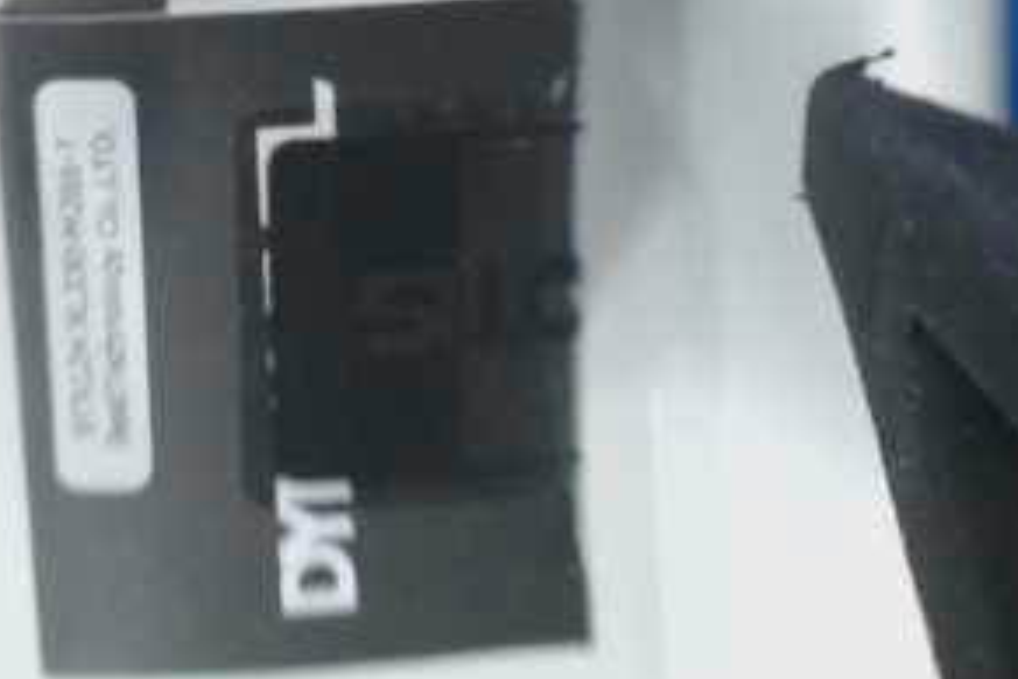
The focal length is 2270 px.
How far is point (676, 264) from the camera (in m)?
0.240
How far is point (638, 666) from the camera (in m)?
0.253
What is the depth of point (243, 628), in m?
0.188
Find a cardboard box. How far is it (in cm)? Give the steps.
Location: (288, 120)
Endpoints: (14, 298), (576, 270)
Apparent size = sqrt((576 - 14)^2 + (298 - 270)^2) = 563 px
Physical size ≈ 4.5 cm
Distance = focal length * physical size / apparent size = 2270 * 4.5 / 563 = 18.1 cm
